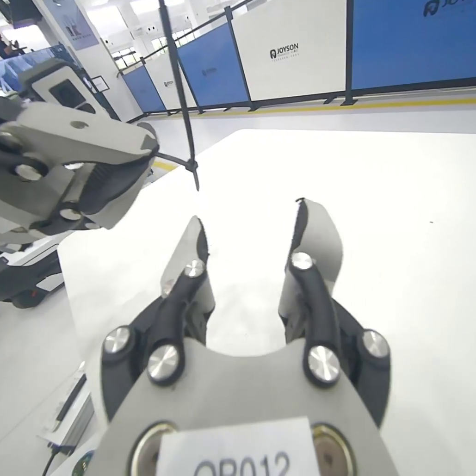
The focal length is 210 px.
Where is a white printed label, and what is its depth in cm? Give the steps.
Location: (279, 448)
Opposite edges: (160, 446), (313, 446)
Apparent size = 313 - 160 = 153 px
Actual size ~ 3.3 cm
Depth = focal length * actual size / apparent size = 210 * 3.3 / 153 = 4.5 cm
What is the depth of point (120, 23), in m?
4.195
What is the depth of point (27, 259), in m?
1.279
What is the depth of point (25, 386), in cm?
104.5
